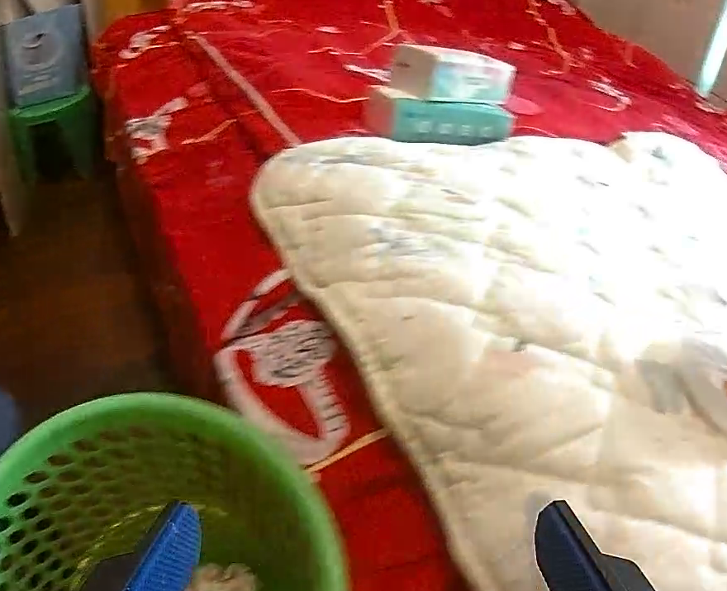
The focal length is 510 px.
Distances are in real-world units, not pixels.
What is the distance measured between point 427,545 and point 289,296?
0.720 ft

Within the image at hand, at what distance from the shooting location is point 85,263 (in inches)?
43.98

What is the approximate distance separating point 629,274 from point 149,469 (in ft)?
1.384

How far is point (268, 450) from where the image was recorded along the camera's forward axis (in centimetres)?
30.3

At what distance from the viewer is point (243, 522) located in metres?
0.402

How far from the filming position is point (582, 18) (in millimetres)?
1530

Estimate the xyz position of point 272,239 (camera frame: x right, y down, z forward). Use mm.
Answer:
(-81, -51, 450)

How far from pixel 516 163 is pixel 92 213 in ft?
3.924

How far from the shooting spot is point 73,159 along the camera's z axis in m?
1.369

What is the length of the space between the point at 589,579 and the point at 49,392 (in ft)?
3.332

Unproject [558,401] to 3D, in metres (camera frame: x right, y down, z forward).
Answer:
(0.104, 0.054, 0.252)

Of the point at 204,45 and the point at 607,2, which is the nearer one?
the point at 204,45

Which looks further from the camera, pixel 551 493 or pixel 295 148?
pixel 295 148

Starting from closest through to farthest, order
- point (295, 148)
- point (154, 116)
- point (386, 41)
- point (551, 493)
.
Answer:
point (551, 493) → point (295, 148) → point (154, 116) → point (386, 41)

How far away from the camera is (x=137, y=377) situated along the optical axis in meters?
0.897

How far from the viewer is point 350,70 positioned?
719mm

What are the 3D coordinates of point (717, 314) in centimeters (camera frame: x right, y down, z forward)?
(31.2, 0.5, 37.3)

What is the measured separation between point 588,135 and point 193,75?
659mm

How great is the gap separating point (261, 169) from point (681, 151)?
2.092 feet

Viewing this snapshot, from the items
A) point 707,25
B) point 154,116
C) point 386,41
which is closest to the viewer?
point 154,116

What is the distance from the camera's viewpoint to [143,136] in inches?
27.47

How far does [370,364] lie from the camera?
0.299 metres

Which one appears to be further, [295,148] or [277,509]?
[295,148]
